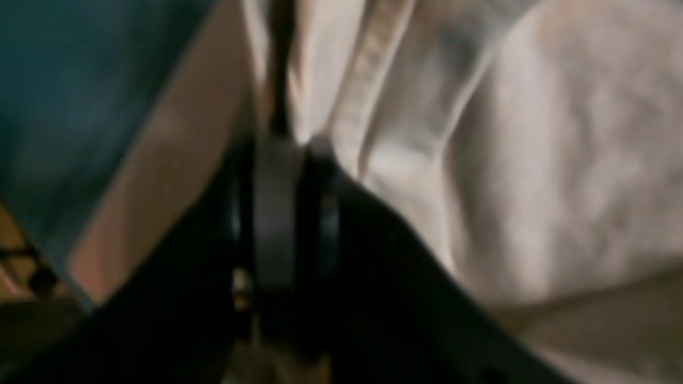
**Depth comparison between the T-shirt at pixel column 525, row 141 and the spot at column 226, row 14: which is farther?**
the spot at column 226, row 14

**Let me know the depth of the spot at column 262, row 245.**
about 9 centimetres

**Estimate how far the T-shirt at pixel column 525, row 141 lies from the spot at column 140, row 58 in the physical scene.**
about 19 centimetres

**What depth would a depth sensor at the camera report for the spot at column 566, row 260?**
about 16 centimetres

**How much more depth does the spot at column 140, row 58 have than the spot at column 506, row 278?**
about 8 centimetres

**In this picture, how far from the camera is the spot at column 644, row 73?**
about 16 centimetres

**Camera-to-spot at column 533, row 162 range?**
about 16 centimetres

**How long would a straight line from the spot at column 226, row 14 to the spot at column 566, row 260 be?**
about 17 centimetres

